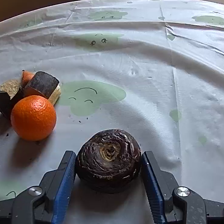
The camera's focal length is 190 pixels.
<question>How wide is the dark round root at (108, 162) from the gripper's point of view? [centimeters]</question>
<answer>4.3</answer>
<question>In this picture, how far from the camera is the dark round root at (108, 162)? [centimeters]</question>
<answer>10.9</answer>
